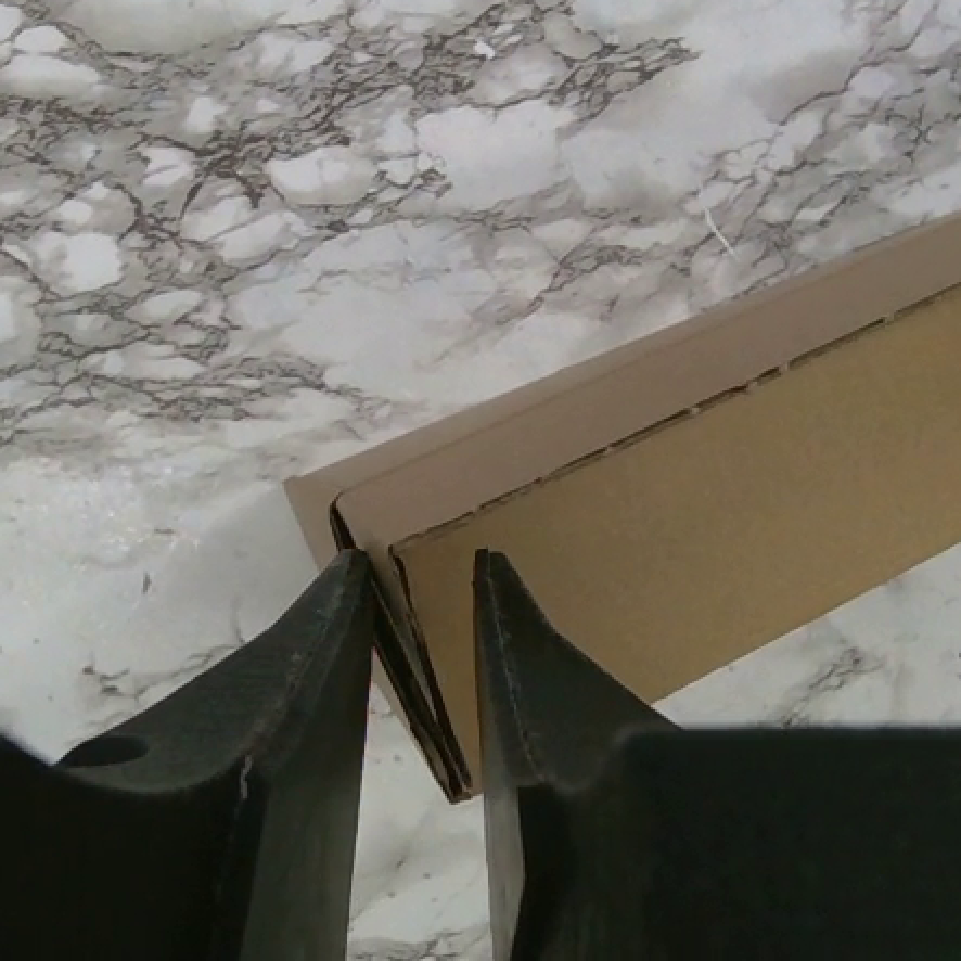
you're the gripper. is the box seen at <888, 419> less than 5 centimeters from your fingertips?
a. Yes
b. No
b.
